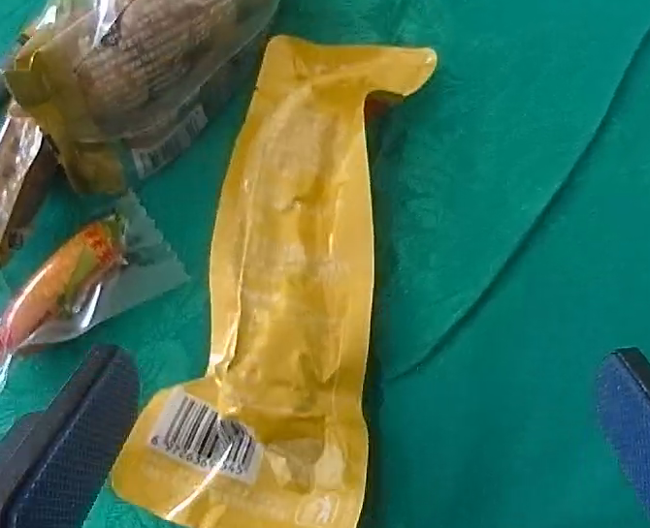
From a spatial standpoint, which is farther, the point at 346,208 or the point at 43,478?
the point at 346,208

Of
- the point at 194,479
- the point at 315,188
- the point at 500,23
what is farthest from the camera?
the point at 500,23

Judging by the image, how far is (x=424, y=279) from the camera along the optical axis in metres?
0.166

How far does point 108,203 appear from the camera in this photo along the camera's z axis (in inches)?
8.20

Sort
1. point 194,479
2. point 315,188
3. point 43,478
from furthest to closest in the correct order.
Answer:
point 315,188, point 194,479, point 43,478

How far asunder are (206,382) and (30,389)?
7.7cm

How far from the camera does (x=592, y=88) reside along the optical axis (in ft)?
0.573

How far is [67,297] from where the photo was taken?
18.0cm

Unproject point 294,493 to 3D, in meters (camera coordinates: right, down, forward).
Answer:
(-0.008, 0.058, 0.144)

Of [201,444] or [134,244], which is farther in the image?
[134,244]

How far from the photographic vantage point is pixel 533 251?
0.159 meters

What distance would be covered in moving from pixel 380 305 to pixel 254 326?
35 millimetres

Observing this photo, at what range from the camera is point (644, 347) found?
0.454 ft

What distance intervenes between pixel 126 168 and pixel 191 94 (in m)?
0.036

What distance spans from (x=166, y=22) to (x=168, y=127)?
0.041m

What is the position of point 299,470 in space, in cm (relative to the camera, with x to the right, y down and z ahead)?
(-0.7, 5.3, 14.6)

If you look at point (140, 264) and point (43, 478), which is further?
point (140, 264)

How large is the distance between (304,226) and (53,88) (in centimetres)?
8.8

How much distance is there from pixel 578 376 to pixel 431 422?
3.9 cm

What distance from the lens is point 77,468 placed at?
0.292ft

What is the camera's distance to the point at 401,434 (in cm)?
14.9

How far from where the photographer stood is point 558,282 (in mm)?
153

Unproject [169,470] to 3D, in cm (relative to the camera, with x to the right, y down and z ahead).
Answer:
(-4.2, 5.7, 15.2)
